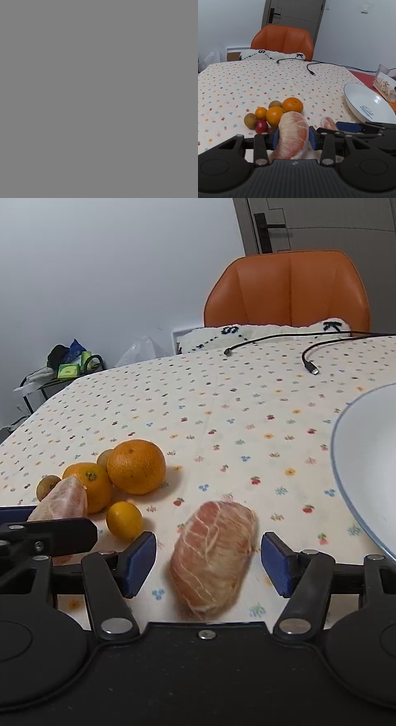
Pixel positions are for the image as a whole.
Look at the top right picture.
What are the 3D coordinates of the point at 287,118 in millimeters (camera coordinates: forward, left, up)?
(147, 12, -25)

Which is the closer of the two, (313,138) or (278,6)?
(313,138)

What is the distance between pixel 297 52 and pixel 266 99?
2.171 feet

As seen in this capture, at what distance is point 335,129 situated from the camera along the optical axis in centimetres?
19.5

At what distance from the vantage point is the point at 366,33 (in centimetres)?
82.2

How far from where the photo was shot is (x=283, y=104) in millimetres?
214

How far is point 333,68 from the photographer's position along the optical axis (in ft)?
1.792

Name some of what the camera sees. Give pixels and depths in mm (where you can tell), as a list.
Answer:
- large peeled pomelo segment (293,135): 125 mm
- floral tablecloth (235,85): 277 mm
- orange chair (283,41): 805 mm
- black cable (311,71)

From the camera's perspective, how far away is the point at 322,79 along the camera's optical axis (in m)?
0.409

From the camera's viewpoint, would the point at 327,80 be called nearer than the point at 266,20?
Yes

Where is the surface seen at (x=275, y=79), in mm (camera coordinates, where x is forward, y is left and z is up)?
(339, 65, 59)

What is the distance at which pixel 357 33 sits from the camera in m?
0.933

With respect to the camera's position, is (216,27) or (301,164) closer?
(301,164)

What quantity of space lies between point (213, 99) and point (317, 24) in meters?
1.811

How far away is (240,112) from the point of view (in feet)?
0.689

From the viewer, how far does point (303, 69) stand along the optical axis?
1.475 feet

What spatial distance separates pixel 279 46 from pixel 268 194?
0.913m
